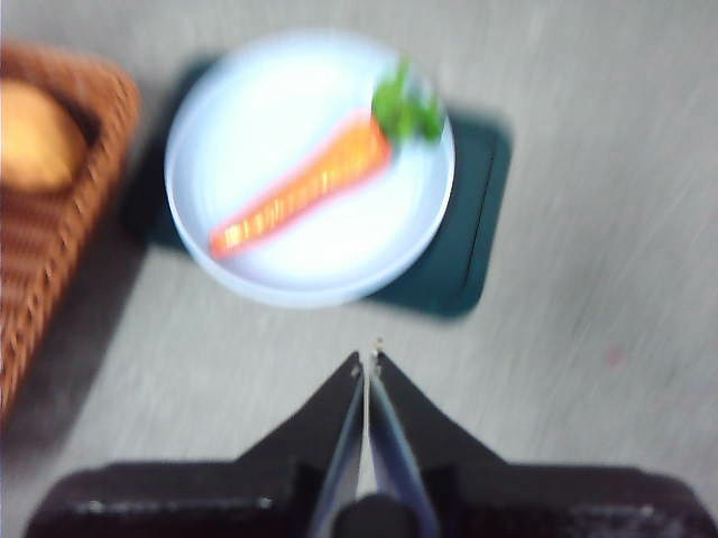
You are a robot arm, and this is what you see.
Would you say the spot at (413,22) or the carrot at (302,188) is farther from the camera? spot at (413,22)
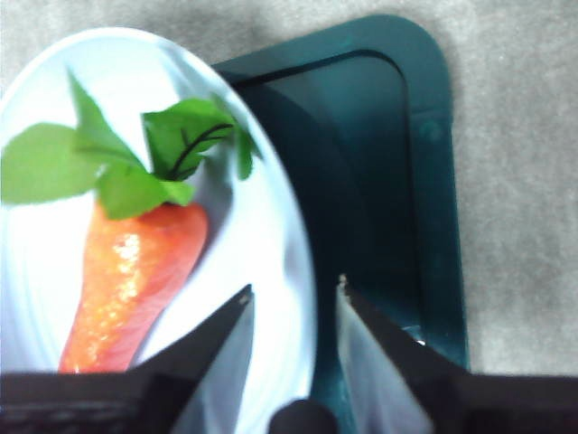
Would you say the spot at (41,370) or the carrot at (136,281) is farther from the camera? spot at (41,370)
